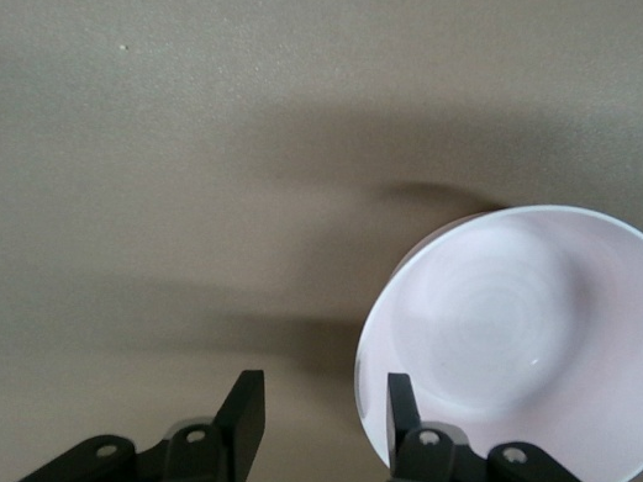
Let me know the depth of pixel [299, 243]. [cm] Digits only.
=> 19.4
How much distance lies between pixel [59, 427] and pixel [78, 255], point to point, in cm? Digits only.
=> 8.2
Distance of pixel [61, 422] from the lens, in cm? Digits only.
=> 22.0
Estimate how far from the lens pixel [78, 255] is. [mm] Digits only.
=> 200
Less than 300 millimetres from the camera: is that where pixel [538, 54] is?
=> yes
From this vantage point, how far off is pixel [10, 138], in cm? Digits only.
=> 18.9
